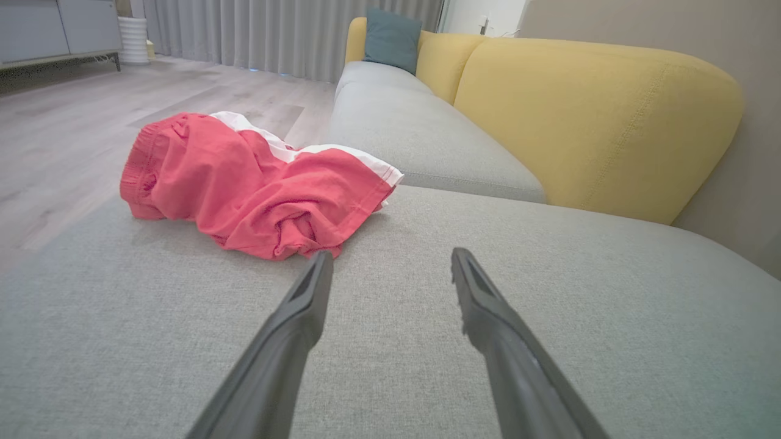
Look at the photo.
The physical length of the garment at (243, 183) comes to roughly 23 cm.
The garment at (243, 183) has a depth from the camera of 30 cm.
